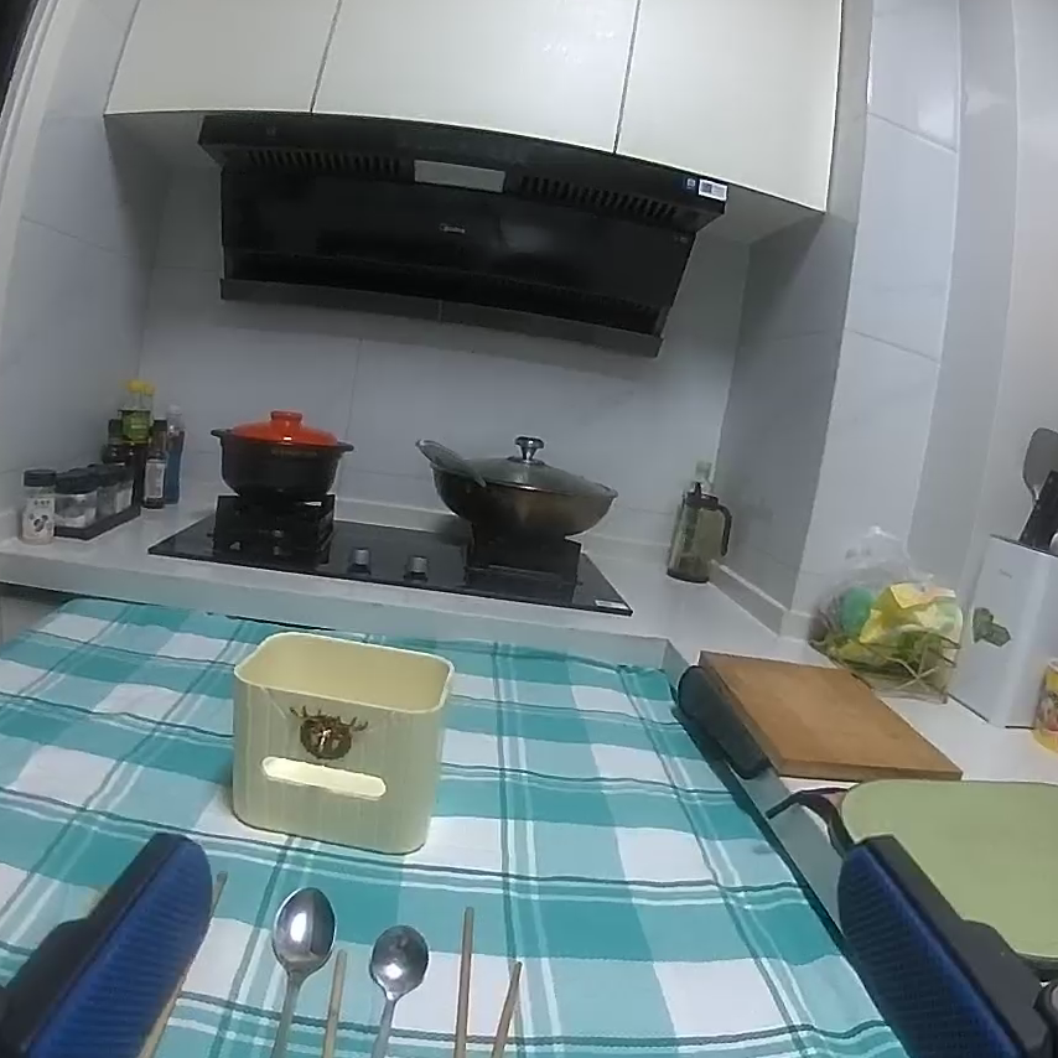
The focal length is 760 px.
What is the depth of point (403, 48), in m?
0.97
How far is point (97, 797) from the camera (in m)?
0.54
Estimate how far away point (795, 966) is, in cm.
48.1
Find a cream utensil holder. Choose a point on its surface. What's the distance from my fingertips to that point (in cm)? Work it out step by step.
Where the fingertips would meet: pixel (528, 822), depth ≈ 12.9 cm
Cream utensil holder: pixel (337, 725), depth ≈ 53.1 cm
Ahead = object depth - fingertip depth = 53.1 - 12.9 = 40.2 cm
Right of the fingertips ≈ -13.3 cm
Down from the fingertips ≈ 4.4 cm
Distance = √(ahead² + right² + down²) = √(40.2² + (-13.3)² + 4.4²) = 42.6 cm
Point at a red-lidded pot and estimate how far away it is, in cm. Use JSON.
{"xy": [283, 456], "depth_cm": 117.2}
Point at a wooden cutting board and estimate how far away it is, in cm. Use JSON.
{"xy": [813, 719], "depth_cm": 76.6}
